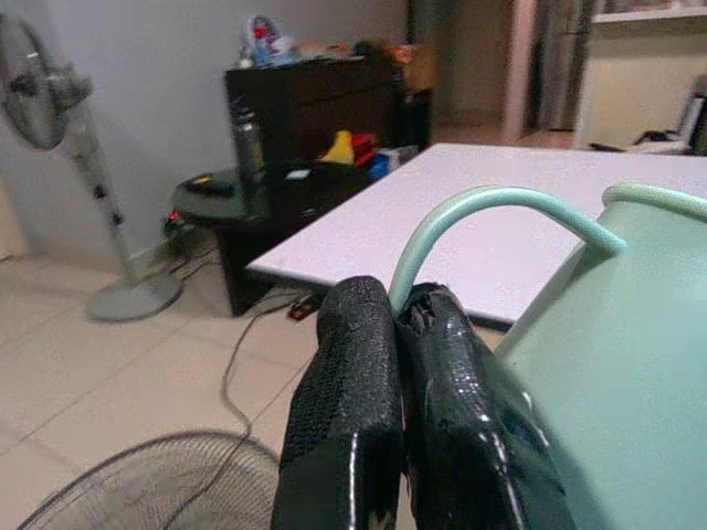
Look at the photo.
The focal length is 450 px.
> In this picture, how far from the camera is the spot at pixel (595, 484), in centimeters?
around 8.4 centimeters
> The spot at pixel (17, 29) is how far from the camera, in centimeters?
around 114.9 centimeters
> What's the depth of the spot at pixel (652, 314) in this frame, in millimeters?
around 94 millimeters
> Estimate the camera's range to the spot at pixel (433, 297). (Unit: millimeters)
around 84 millimeters
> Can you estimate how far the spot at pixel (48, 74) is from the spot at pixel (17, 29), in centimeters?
around 11.3 centimeters
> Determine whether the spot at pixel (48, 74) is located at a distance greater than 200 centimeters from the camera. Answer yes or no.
no
